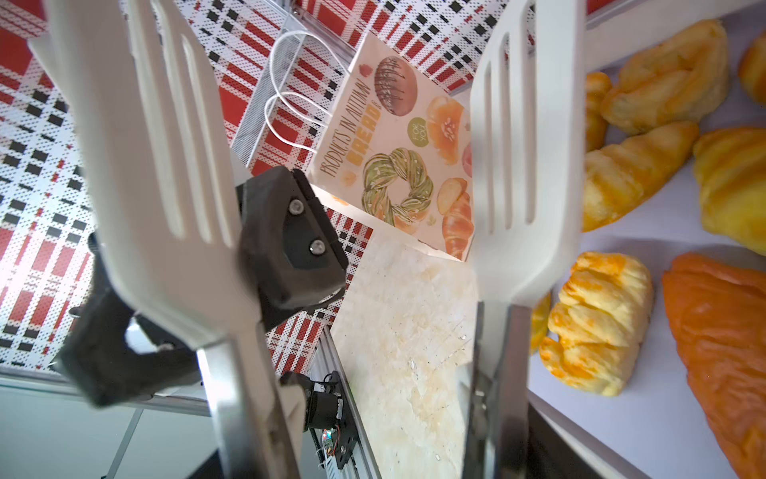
Question: How far does the braided roll at (x=597, y=323) lie from the point of view of this shot?
Answer: Roughly 20.9 centimeters

Question: Which side of the fingers is the braided roll at (x=597, y=323) on, and how far over?
Answer: Right by 16.5 centimeters

